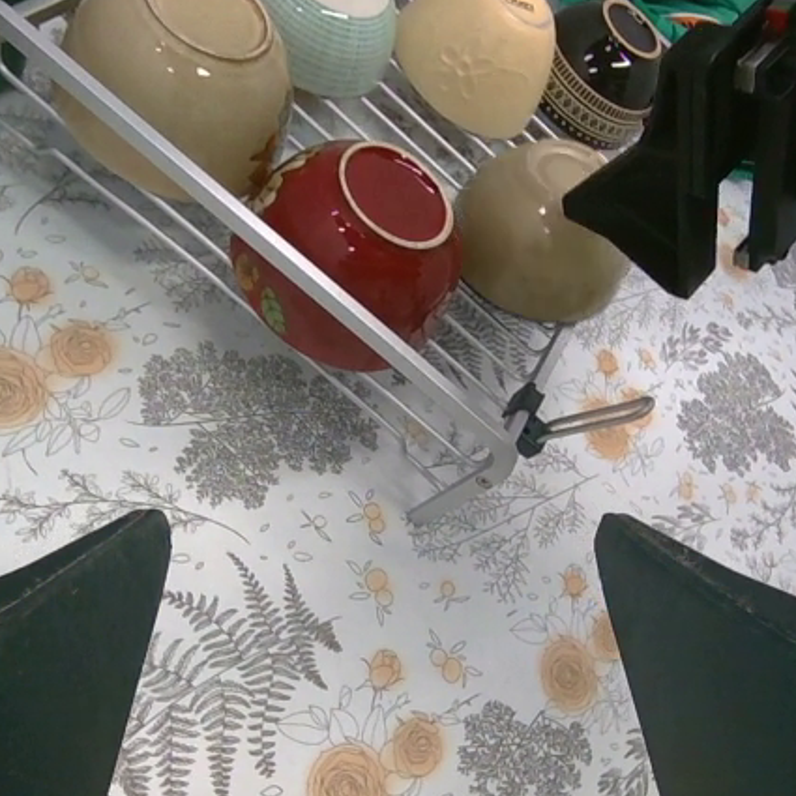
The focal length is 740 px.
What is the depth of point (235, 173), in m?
0.355
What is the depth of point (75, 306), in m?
0.354
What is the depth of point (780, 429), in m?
0.602
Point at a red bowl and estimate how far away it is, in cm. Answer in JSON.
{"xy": [358, 206], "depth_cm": 31.7}
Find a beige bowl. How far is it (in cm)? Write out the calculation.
Location: (534, 263)
Edges: (517, 148), (558, 321)
Span in pixels = sqrt((558 - 517)^2 + (321 - 148)^2) = 178 px
Actual span: about 9.8 cm
Distance from the camera = focal length * actual span / span in pixels = 740 * 9.8 / 178 = 40.7 cm
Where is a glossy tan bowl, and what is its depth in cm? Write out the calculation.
Location: (474, 44)
Edges: (399, 60), (551, 60)
Span in pixels = 551 - 399 = 152 px
Actual span: about 9.5 cm
Distance from the camera = focal length * actual span / span in pixels = 740 * 9.5 / 152 = 46.2 cm
